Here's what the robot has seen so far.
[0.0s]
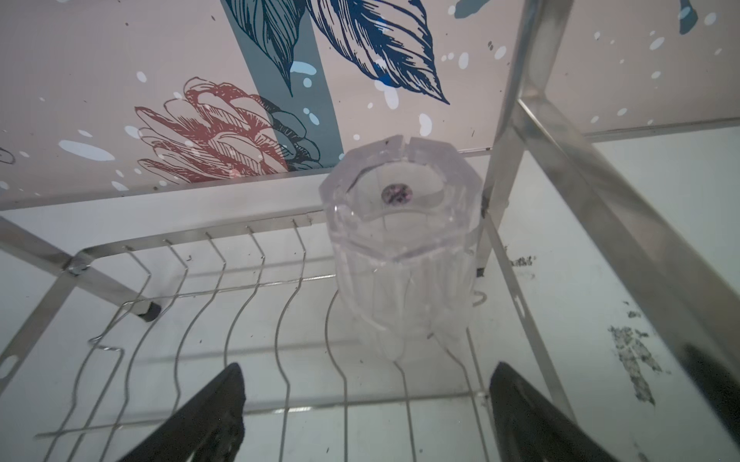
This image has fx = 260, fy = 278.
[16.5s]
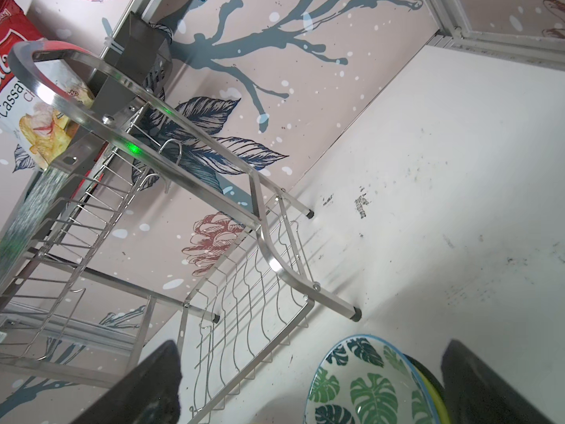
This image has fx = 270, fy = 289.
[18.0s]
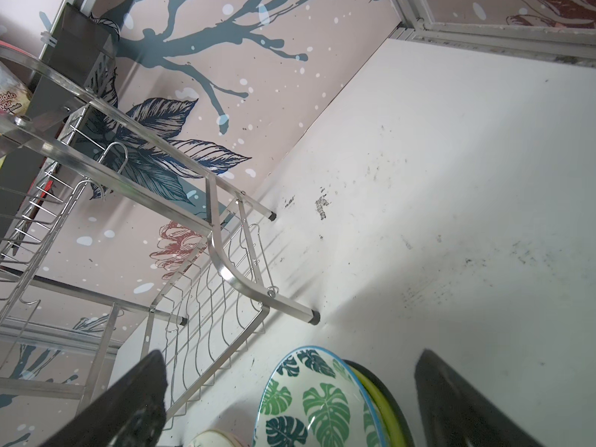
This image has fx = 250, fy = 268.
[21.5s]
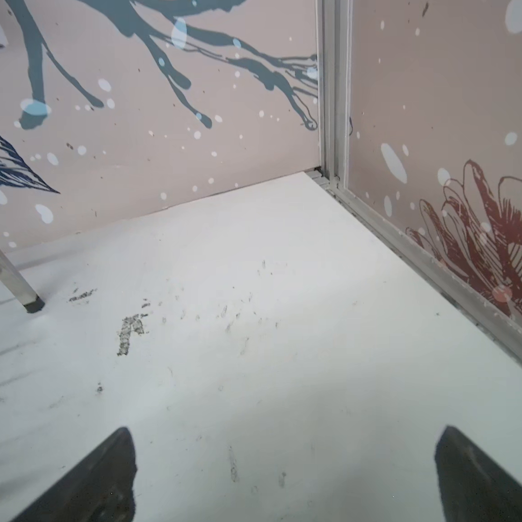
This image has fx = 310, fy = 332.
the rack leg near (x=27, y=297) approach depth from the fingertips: 21 cm
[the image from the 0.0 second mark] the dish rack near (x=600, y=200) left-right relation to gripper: right
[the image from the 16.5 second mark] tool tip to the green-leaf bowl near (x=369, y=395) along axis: 8 cm
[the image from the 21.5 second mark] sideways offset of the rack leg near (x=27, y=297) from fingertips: left: 27 cm
